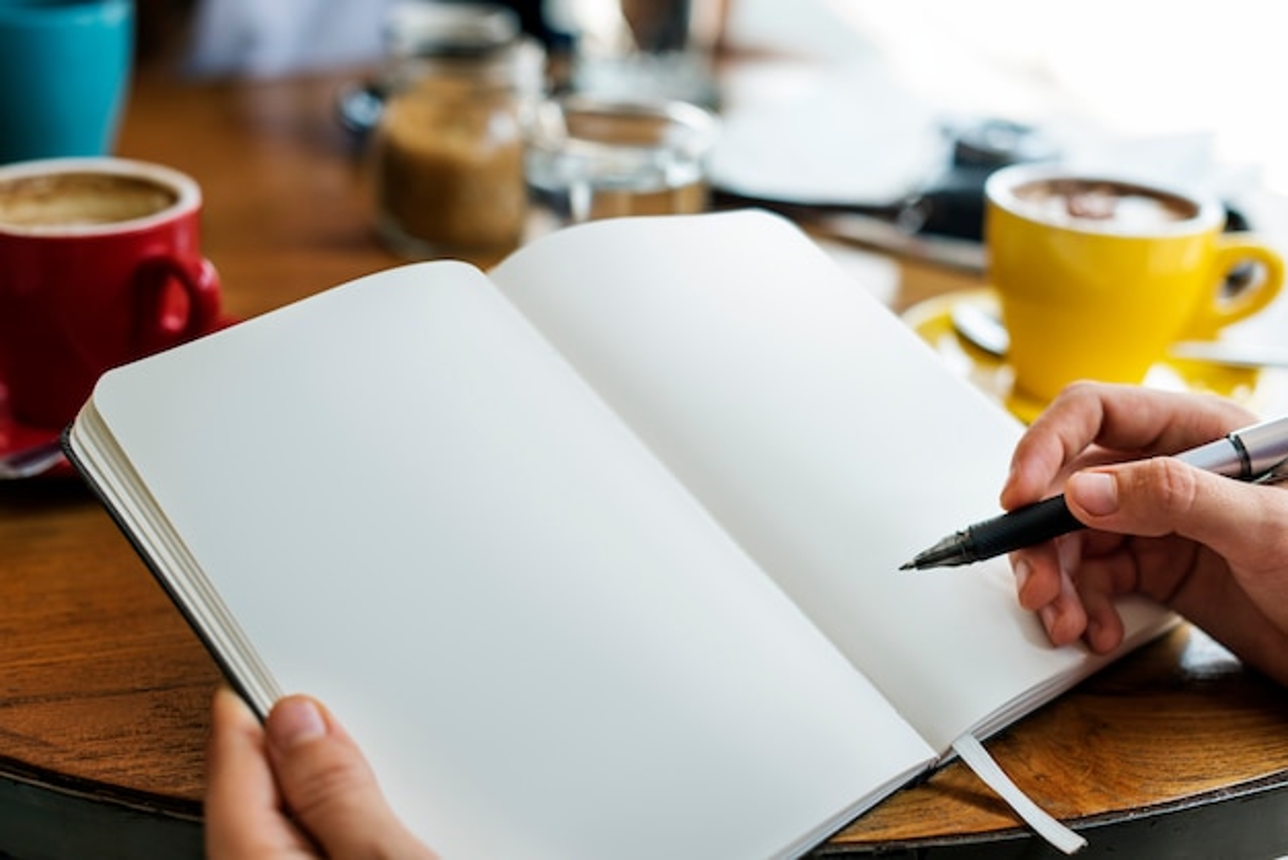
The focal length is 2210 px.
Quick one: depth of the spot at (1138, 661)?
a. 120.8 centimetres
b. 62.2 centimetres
b. 62.2 centimetres
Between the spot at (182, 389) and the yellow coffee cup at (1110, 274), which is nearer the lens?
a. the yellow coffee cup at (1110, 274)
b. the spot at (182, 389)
b. the spot at (182, 389)
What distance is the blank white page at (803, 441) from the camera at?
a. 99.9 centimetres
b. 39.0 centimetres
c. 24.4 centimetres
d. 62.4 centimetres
d. 62.4 centimetres
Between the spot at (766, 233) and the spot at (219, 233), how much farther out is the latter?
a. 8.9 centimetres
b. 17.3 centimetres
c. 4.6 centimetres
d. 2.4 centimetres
b. 17.3 centimetres
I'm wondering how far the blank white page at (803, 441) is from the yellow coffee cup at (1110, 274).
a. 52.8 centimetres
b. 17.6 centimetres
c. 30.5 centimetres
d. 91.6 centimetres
b. 17.6 centimetres
